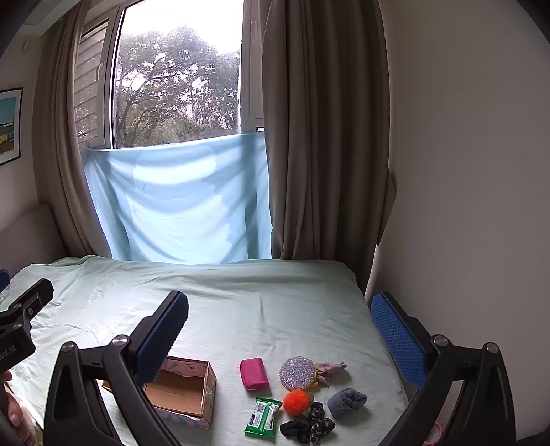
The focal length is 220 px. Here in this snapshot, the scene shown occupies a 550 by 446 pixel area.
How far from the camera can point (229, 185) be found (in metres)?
1.079

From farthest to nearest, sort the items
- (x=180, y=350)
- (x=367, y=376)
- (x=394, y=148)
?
(x=394, y=148) → (x=180, y=350) → (x=367, y=376)

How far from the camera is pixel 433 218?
1.840 feet

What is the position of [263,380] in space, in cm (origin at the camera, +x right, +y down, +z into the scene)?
(-3.2, 40.7, 45.8)

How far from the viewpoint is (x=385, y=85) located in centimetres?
63.6

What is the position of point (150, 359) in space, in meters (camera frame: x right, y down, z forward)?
(-0.051, 0.054, 0.064)

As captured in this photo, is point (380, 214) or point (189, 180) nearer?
point (380, 214)

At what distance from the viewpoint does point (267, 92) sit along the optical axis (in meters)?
0.731

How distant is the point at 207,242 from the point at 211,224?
4.55 inches

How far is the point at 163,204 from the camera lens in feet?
3.596

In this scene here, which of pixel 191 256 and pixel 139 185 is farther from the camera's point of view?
pixel 191 256

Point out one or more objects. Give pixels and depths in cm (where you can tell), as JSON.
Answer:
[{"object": "dark patterned scrunchie", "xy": [318, 417]}, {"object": "black scrunchie", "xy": [296, 430]}, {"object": "orange pompom", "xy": [296, 402], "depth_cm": 38.2}, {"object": "pink pouch", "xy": [255, 373], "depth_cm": 47.9}, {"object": "mauve scrunchie", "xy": [328, 370], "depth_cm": 46.7}, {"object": "round glittery disc", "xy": [297, 371], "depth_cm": 48.6}]

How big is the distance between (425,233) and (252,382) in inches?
27.61

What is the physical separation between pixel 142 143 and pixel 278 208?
2.909 ft

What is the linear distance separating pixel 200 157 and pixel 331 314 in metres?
0.920

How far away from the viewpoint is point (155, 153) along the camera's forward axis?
999mm

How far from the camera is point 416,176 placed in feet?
2.111

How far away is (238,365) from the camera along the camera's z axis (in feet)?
1.749
